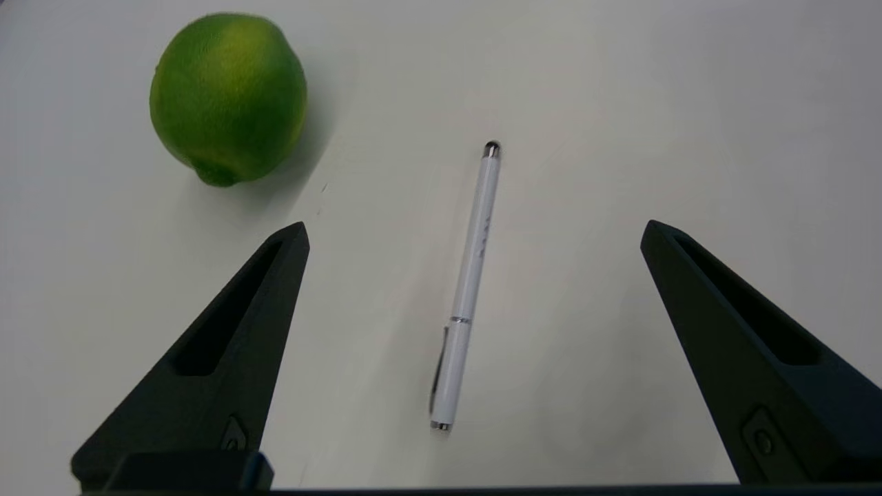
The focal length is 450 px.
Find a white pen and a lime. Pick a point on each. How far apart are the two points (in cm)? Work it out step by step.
White pen: pixel (451, 362), depth ~ 20.1 cm
Lime: pixel (228, 88), depth ~ 18.7 cm
Gap across the image ~ 15.2 cm
Depth gap = 20.1 - 18.7 = 1.4 cm
Distance = sqrt(gap across the image**2 + depth gap**2) = sqrt(15.2**2 + 1.4**2) = 15.3 cm
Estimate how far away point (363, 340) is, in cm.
21.1
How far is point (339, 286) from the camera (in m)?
0.22
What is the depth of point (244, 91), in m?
0.19
